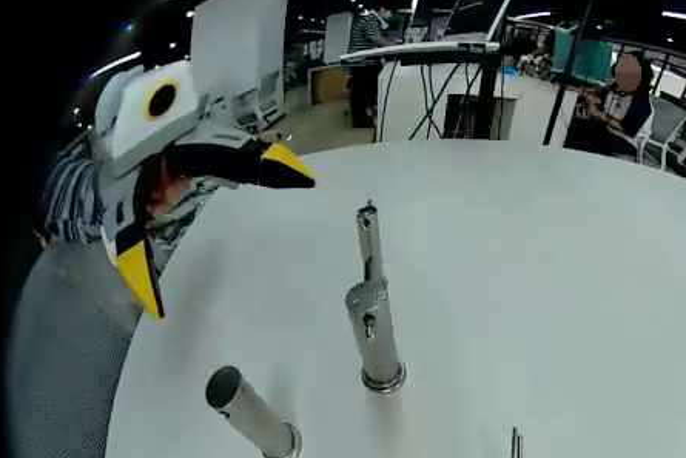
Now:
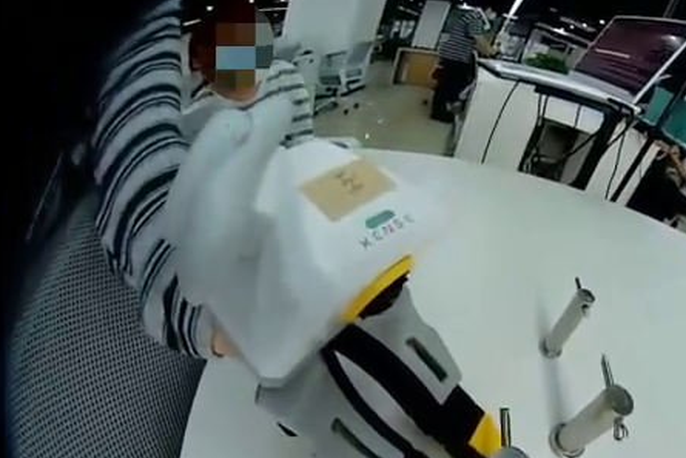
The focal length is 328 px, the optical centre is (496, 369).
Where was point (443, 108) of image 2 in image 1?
[364, 115]
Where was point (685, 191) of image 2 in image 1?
[617, 132]
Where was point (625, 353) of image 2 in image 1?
[478, 268]
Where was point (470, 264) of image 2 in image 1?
[312, 234]
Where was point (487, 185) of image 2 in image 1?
[349, 163]
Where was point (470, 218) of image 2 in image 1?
[323, 196]
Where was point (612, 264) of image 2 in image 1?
[478, 191]
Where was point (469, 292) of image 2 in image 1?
[305, 258]
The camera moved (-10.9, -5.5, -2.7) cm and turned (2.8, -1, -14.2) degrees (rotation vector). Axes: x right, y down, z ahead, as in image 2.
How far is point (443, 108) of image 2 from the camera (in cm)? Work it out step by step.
Same point in image 1: (364, 115)
Lens distortion: too large to triangulate
Depth ≈ 240.4 cm
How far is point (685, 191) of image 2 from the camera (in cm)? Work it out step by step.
Same point in image 1: (617, 132)
Lens distortion: too large to triangulate
Depth ≈ 172.8 cm
